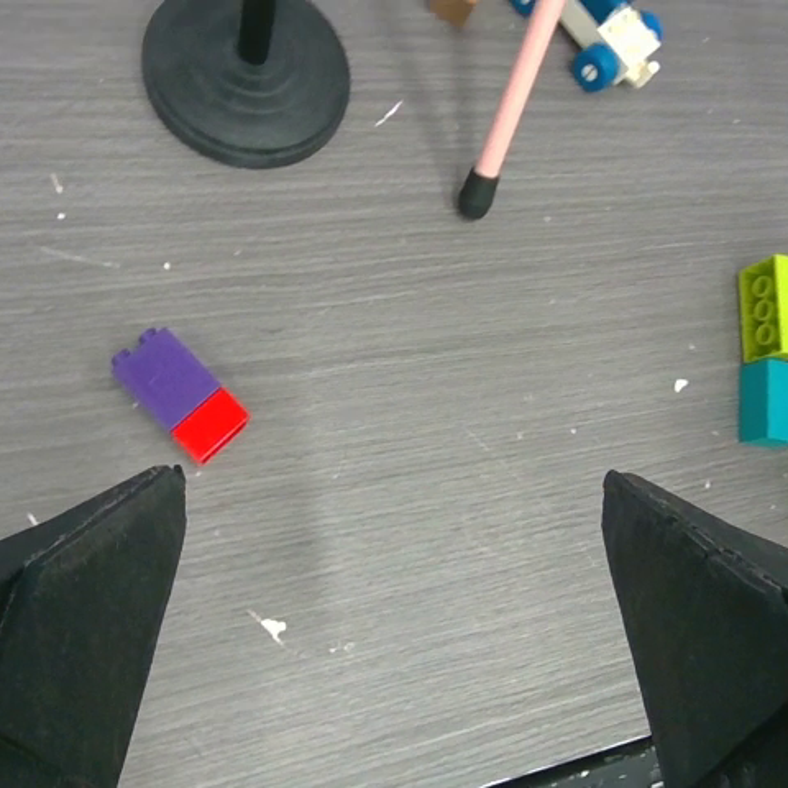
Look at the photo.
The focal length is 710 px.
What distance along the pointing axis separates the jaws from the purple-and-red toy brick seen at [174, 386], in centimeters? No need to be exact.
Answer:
13 cm
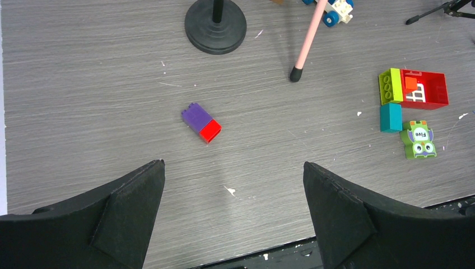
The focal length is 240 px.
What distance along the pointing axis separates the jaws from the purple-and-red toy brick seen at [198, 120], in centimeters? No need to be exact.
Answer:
18 cm
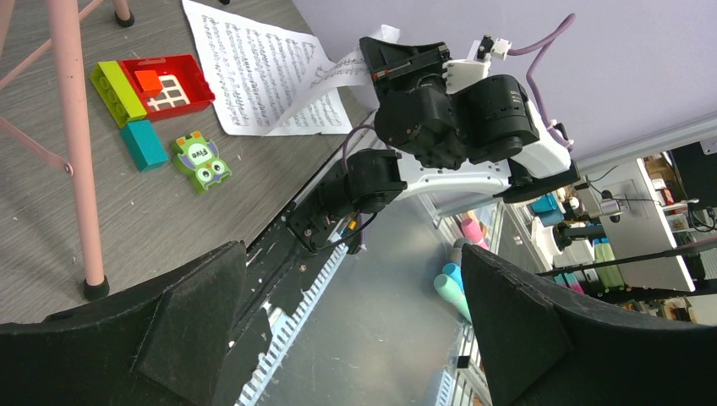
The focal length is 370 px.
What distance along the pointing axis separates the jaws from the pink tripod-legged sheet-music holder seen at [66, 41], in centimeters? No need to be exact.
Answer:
11 cm
